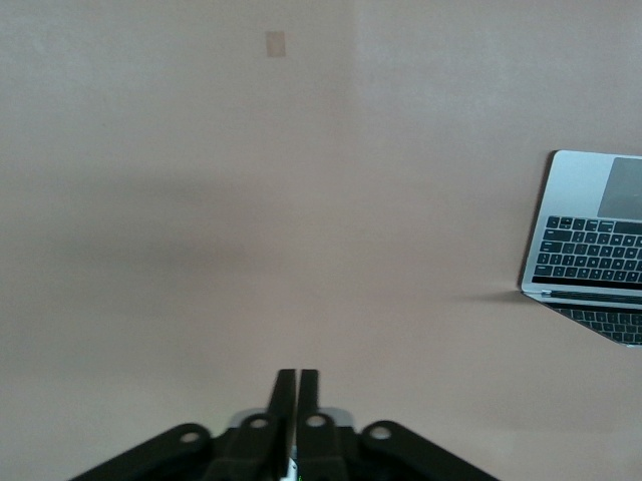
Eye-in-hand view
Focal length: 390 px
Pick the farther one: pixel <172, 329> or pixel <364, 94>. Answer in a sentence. Of pixel <172, 329> and pixel <364, 94>, the camera is farther from pixel <172, 329>.
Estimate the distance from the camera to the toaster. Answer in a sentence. The camera can't see the toaster from here.
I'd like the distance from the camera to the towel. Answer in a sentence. I'd need a view that shows the towel, and this one doesn't.
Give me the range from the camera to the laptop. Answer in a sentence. In this image, the depth of the laptop is roughly 558 mm.
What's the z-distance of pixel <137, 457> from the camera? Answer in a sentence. Looking through the camera, pixel <137, 457> is about 100 mm away.
